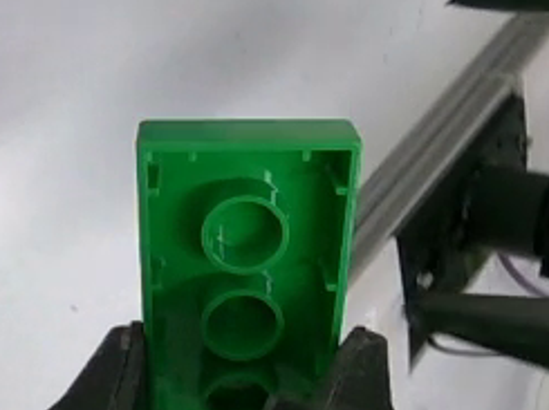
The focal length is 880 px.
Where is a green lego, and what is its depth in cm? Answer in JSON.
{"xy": [245, 200], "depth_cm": 12.5}
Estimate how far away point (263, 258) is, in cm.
13.1
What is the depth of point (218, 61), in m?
0.401
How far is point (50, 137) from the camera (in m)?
0.335
